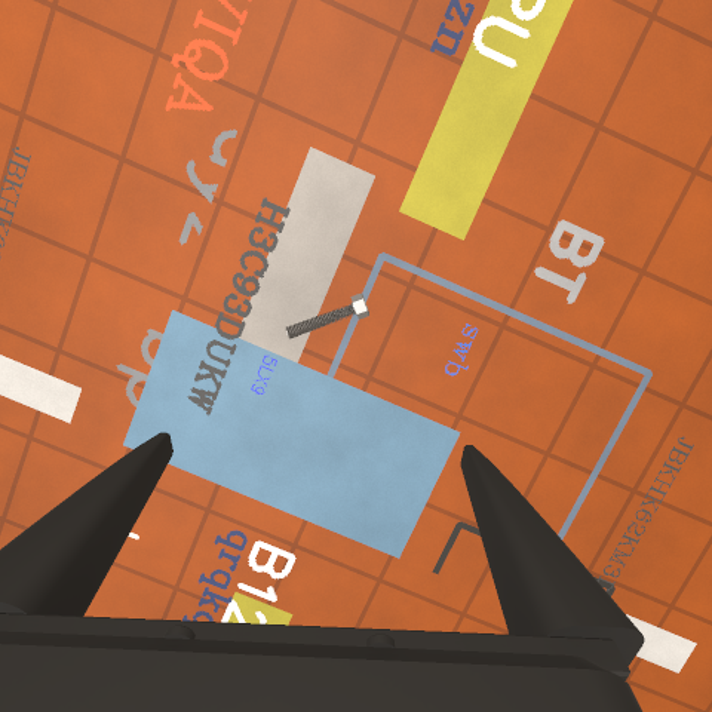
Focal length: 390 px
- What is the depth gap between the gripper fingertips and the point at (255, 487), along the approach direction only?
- 0.039 metres
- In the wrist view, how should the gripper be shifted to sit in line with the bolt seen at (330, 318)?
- right 0.001 metres, then up 0.022 metres
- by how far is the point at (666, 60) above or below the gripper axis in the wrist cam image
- up 0.121 metres
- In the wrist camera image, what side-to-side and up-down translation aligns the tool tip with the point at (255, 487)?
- left 0.036 metres, then down 0.058 metres
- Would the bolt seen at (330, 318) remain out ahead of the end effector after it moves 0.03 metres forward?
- yes
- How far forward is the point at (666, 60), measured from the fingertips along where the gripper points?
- 0.104 metres
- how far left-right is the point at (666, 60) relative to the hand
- right 0.141 metres
